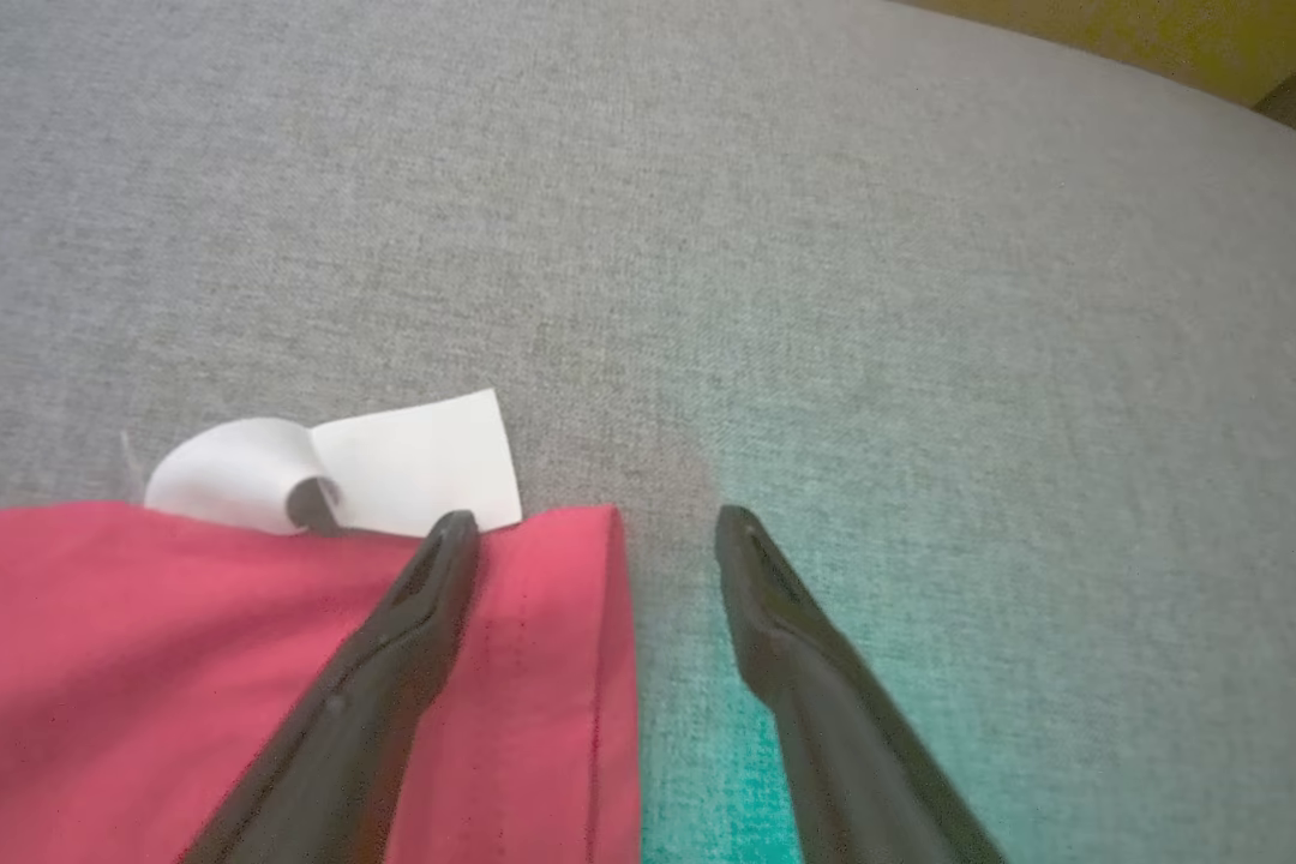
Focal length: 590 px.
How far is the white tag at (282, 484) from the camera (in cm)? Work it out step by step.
Physical size ≈ 6.1 cm
Endpoints: (144, 501), (510, 457)
Size in pixels = √((510 - 144)² + (501 - 457)²) = 369 px
Depth = focal length · physical size / size in pixels = 590 · 6.1 / 369 = 9.8 cm
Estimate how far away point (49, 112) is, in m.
0.13
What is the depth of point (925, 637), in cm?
11.0
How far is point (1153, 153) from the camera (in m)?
0.18
